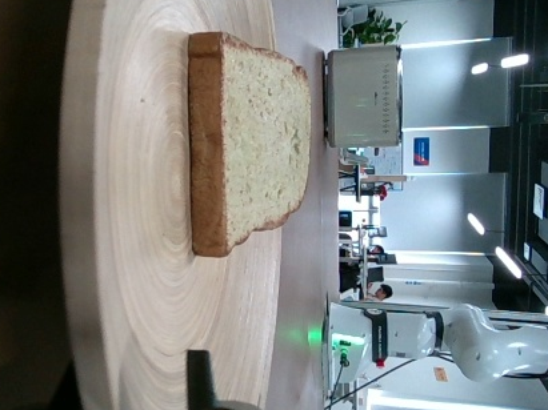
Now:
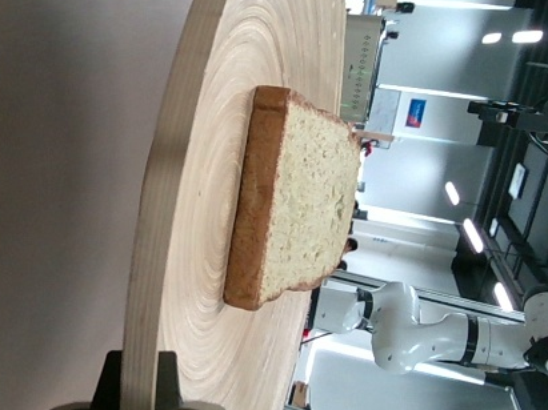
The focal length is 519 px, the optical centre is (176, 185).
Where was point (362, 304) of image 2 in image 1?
[432, 321]
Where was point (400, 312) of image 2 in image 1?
[474, 320]
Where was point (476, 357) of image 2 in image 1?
out of view
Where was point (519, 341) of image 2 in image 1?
out of view
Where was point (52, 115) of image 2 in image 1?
hidden
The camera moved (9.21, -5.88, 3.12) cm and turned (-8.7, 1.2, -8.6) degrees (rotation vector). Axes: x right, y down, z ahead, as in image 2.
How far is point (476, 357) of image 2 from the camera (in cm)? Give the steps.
Same point in image 1: out of view, so can't triangulate
Depth by eye ≈ 116.8 cm
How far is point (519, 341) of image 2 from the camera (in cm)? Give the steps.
Same point in image 1: out of view, so can't triangulate
Depth by eye ≈ 117.8 cm
